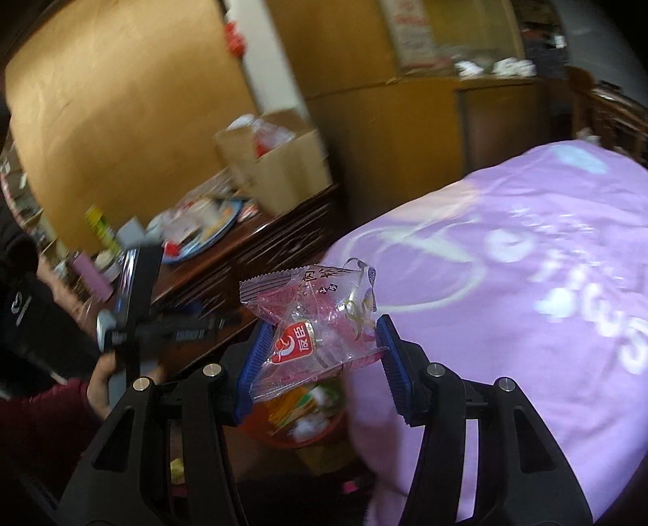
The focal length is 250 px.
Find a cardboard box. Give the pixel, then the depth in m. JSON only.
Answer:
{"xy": [283, 161], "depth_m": 0.587}

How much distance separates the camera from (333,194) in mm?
736

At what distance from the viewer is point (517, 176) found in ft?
1.009

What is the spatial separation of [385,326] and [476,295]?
15.1cm

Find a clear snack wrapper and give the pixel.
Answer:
(316,319)

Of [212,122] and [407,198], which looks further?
[212,122]

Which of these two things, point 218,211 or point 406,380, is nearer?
point 406,380

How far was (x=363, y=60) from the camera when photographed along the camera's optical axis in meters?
0.403

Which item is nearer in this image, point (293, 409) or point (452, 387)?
point (452, 387)

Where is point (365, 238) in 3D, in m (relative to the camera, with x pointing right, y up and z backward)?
(0.051, 0.026, -0.316)

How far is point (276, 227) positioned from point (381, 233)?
0.427 meters

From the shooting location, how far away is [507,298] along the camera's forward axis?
0.598 ft

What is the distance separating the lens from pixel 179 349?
643mm

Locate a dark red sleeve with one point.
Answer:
[36,424]

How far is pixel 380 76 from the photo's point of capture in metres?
0.406

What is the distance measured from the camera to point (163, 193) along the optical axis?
0.816m

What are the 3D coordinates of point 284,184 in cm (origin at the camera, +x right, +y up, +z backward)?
(-10.6, 19.5, -62.2)

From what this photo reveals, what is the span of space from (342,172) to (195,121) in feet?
2.024

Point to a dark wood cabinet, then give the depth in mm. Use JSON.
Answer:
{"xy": [259, 247], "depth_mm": 677}

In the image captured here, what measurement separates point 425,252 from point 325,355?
19.8 centimetres

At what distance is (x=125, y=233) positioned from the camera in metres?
0.698
